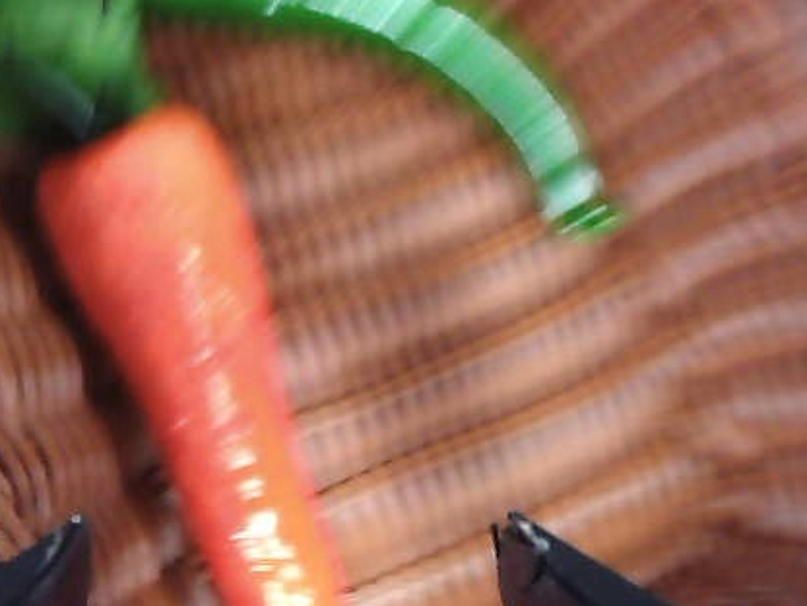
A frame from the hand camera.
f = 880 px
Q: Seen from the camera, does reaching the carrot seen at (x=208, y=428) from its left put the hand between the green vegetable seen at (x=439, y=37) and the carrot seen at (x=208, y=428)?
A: No
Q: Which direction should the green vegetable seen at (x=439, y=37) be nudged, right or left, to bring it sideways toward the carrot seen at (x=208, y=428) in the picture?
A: Left
